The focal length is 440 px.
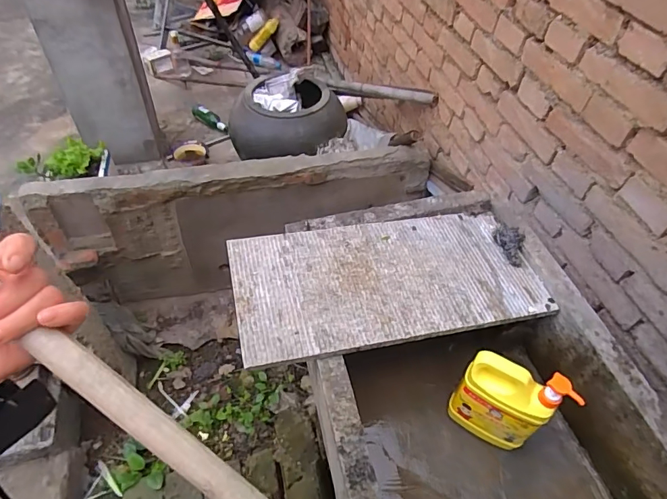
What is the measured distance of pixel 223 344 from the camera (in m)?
1.577

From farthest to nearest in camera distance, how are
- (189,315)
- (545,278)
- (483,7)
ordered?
1. (189,315)
2. (483,7)
3. (545,278)

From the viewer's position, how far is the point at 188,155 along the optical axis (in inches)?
72.73

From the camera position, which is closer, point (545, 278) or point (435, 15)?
point (545, 278)

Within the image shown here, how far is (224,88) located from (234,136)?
0.643m

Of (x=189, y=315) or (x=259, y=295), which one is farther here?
(x=189, y=315)

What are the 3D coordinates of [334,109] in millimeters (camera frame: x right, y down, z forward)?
(4, -520, 1636)

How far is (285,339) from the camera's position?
0.729 metres

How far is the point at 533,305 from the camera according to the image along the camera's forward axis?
82.6cm

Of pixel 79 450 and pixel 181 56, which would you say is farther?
pixel 181 56

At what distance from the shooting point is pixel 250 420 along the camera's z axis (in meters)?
1.401

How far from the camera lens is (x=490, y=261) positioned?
35.43 inches

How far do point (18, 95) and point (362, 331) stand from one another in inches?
96.97

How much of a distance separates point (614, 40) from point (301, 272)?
0.689m

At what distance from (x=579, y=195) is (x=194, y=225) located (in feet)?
3.458

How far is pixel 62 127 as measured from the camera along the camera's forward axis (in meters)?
2.037

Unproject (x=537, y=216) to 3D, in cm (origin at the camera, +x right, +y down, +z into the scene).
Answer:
(47.7, -7.8, 103.0)

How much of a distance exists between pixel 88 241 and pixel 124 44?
2.596 ft

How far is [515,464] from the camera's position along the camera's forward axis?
832mm

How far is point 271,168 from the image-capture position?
1.271 meters

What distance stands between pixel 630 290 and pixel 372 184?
0.755m

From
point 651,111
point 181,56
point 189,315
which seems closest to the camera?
point 651,111

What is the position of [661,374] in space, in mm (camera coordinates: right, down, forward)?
(583, 223, 785)
